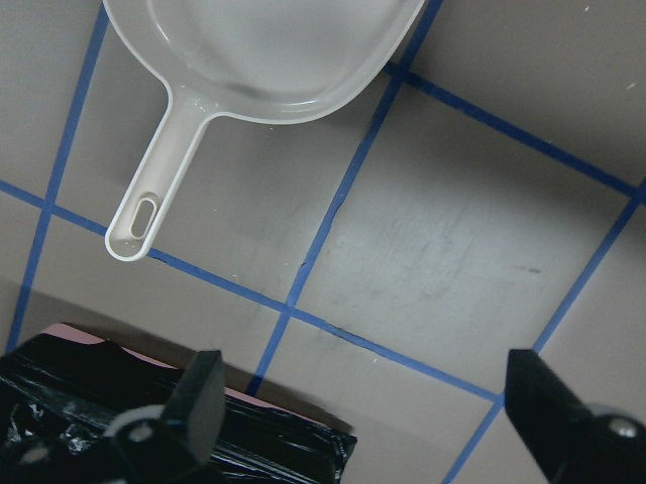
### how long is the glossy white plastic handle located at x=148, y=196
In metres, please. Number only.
0.133

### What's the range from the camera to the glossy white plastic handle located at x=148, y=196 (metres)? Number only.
0.343

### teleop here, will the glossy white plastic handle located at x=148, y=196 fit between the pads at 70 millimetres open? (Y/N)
Y.

